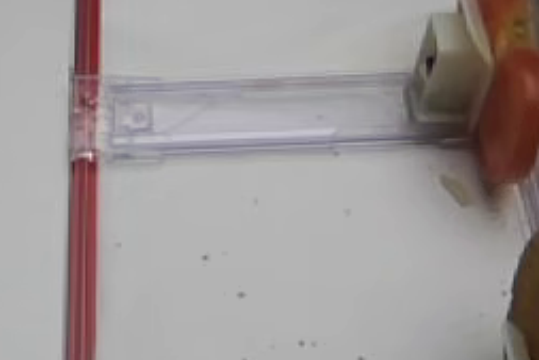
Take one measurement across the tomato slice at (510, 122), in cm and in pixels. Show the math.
Physical span ~ 4.7 cm
Endpoints: (497, 183), (527, 50)
Apparent span = sqrt((527 - 497)**2 + (183 - 50)**2) = 136 px
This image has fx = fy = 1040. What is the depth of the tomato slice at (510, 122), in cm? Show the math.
Depth = focal length * physical span / apparent span = 1040 * 4.7 / 136 = 35.9 cm
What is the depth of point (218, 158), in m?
0.397
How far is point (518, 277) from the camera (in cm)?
30.9
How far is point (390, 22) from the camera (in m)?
0.432
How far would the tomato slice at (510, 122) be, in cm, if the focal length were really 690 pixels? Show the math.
Depth = focal length * physical span / apparent span = 690 * 4.7 / 136 = 23.8 cm
